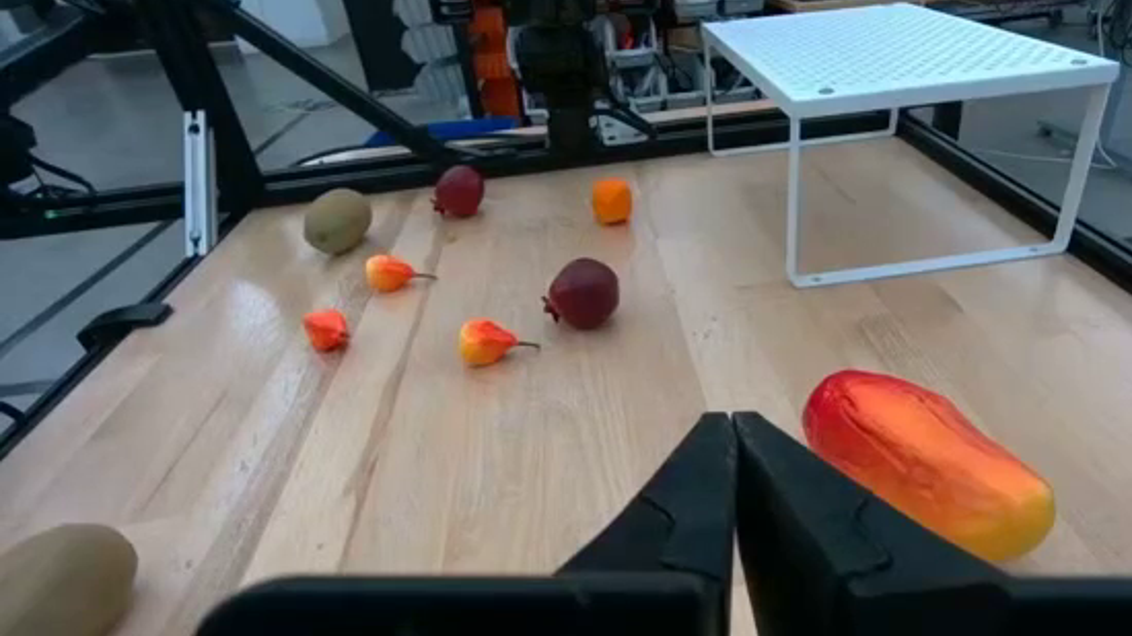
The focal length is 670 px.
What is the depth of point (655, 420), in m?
0.378
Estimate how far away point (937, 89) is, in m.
0.421
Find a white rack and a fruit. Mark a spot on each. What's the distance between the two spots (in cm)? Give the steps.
White rack: pixel (886, 56), depth ≈ 49.0 cm
Fruit: pixel (890, 431), depth ≈ 28.2 cm
Difference in the image plane ≈ 25.3 cm
Depth difference = 49.0 − 28.2 = 20.8 cm
Distance = √(difference in the image plane² + depth difference²) = √(25.3² + 20.8²) = 32.8 cm
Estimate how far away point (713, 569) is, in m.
0.059
